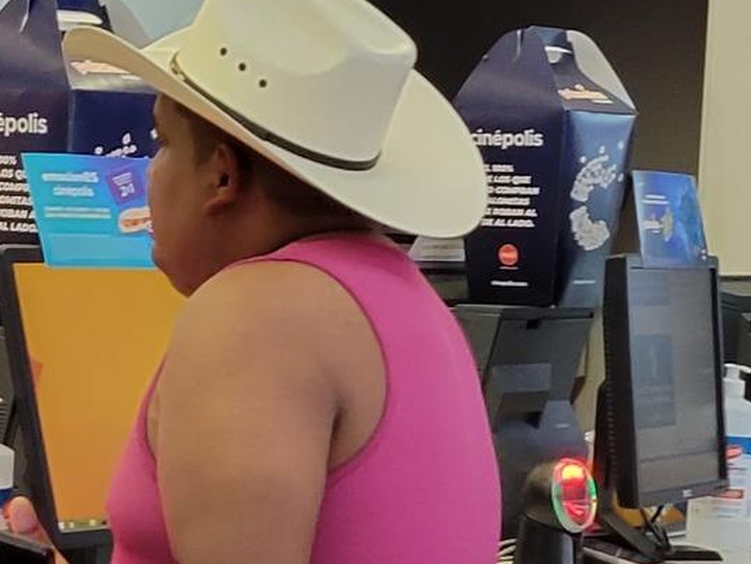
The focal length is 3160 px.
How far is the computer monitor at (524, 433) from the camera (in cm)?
378.5
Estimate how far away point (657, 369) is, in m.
3.781
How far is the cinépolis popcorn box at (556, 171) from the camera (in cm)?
386.7
